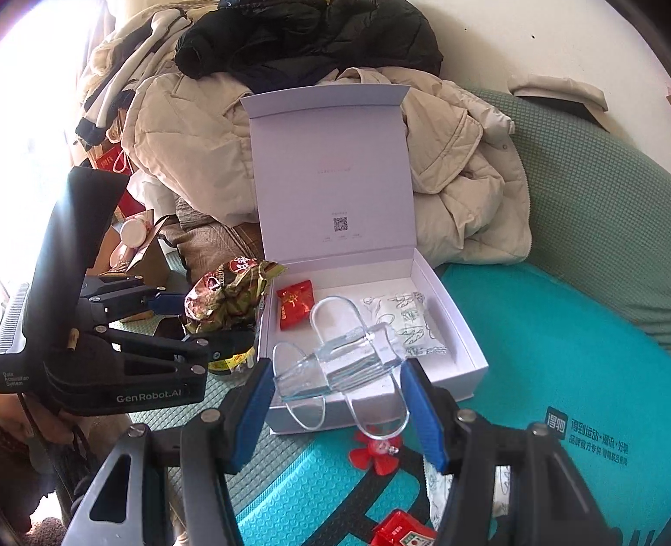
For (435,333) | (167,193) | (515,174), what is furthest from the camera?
(167,193)

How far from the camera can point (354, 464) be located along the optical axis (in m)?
0.204

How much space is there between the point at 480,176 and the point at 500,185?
4.0 centimetres

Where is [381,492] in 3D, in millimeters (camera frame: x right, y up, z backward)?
(43, -200, -181)

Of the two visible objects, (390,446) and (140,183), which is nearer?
(390,446)

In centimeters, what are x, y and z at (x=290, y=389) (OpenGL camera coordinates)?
(-2.0, -5.2, -11.1)

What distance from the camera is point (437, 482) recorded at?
16.3 cm

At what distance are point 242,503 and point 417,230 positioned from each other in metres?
0.415

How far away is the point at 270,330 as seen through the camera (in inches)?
12.48

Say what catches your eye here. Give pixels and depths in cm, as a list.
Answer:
- red toy fan (377,453): 19.5 cm
- teal mat (556,362): 26.1 cm
- white patterned pouch (405,323): 28.3 cm
- crumpled cereal bag (227,297): 16.1 cm
- small red packet (295,303): 35.6 cm
- open white gift box (465,340): 25.7 cm

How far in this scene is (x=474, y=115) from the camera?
372 mm

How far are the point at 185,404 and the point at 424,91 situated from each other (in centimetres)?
59.2

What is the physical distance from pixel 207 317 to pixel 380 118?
35.3cm

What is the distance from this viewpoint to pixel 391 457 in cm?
20.5

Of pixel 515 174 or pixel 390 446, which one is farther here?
pixel 515 174

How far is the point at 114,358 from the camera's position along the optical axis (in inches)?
3.30

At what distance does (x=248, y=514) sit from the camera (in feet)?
0.531

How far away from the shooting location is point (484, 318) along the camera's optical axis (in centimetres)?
33.8
